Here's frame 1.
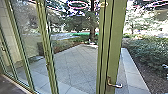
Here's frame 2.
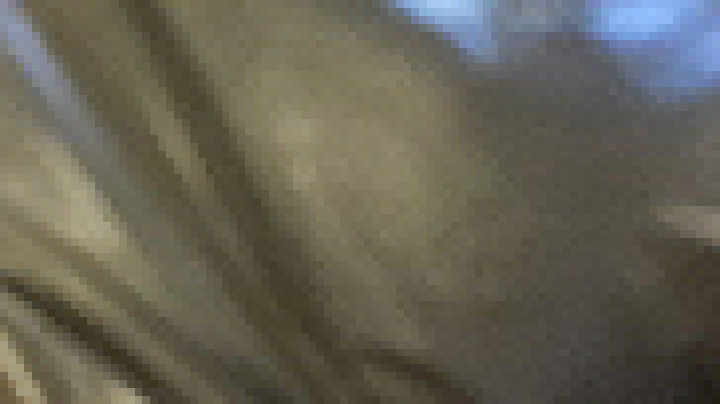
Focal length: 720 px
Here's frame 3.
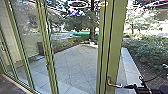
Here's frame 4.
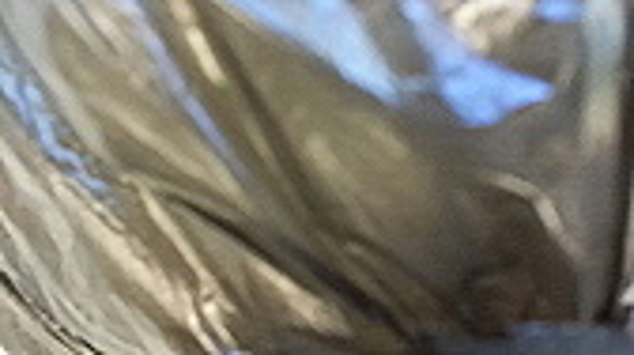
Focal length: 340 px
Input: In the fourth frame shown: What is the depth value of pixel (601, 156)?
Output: The range from the camera to pixel (601, 156) is 9.3 centimetres.
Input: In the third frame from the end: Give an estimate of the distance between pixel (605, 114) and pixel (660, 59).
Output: A straight line from pixel (605, 114) to pixel (660, 59) would be 0.8 centimetres long.
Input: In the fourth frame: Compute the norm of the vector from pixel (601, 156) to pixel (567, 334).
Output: The distance separating pixel (601, 156) and pixel (567, 334) is roughly 4.8 centimetres.
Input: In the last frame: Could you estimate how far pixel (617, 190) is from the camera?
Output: The distance from the camera to pixel (617, 190) is 9.6 centimetres.
